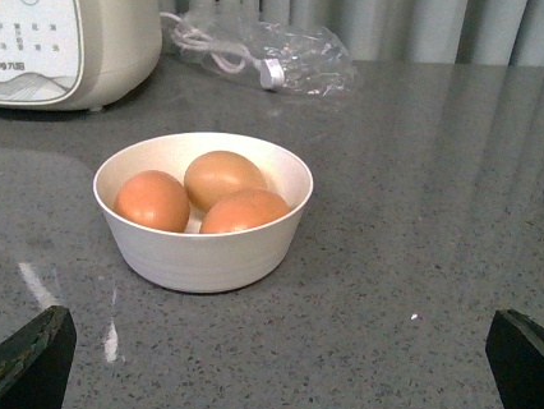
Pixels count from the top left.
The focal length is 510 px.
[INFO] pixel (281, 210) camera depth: 10.3 inches.
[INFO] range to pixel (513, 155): 17.4 inches.
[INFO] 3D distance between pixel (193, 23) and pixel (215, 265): 18.7 inches.
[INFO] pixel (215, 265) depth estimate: 9.5 inches.
